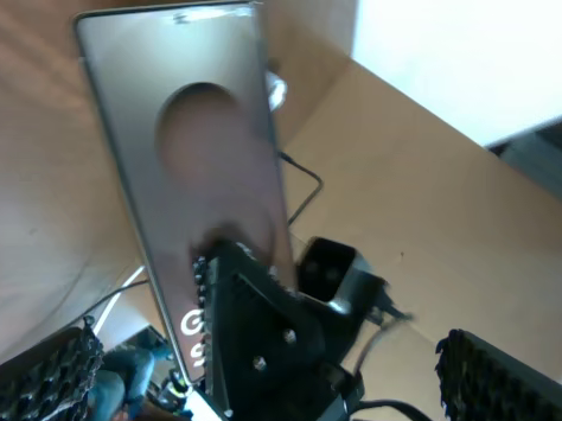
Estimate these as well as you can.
Q: To center the gripper's aim on the phone @ (174,59), which vertical direction in the camera picture?
A: up
Q: Approach-axis distance from fingertips to the phone @ (174,59), please. In m, please. Round it.
A: approx. 0.08 metres
Q: L/R offset to the phone @ (174,59) from the tips? In m, please. Round it.
A: left: 0.03 metres
